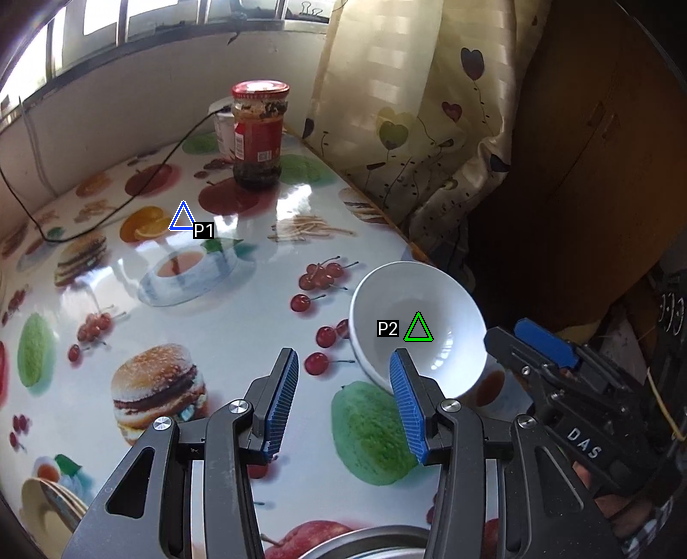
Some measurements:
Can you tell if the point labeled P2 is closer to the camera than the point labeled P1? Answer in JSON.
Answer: {"value": true}
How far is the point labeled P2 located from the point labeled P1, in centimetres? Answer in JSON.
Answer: {"value_cm": 28.4}
